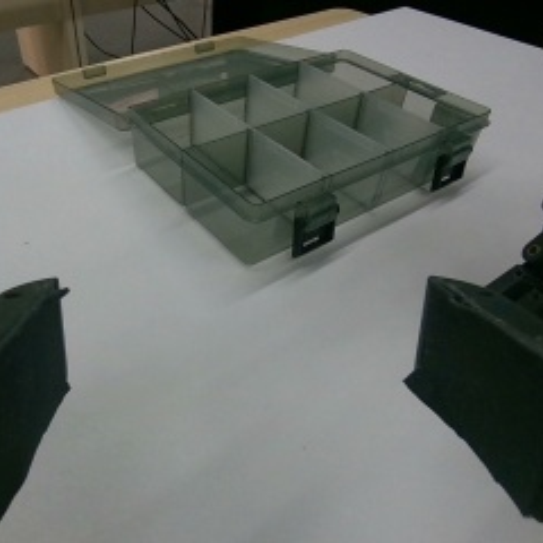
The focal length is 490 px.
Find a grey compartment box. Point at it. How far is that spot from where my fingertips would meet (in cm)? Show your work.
Where the fingertips would meet: pixel (248, 300), depth ≈ 11.2 cm
Grey compartment box: pixel (297, 164), depth ≈ 26.4 cm
Forward = object depth − fingertip depth = 26.4 − 11.2 = 15.2 cm
Right of the fingertips ≈ 4.1 cm
Down from the fingertips ≈ -6.4 cm
Total distance = √(forward² + right² + down²) = √(15.2² + 4.1² + (-6.4)²) = 17.0 cm
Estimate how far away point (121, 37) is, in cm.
223.0
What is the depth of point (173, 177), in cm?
29.4
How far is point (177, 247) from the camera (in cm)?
27.2
